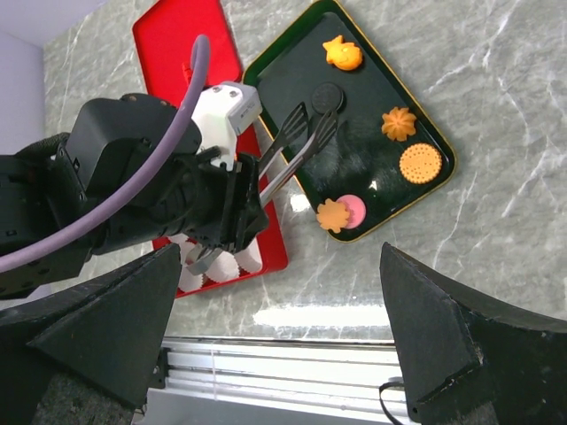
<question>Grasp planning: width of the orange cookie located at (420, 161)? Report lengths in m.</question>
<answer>0.048</answer>
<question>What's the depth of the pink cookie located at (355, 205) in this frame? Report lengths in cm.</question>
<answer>45.5</answer>
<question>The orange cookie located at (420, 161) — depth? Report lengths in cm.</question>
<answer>41.7</answer>
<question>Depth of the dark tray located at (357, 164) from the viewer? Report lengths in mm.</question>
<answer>464</answer>
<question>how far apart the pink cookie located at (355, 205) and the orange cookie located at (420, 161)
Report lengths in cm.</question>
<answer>9.6</answer>
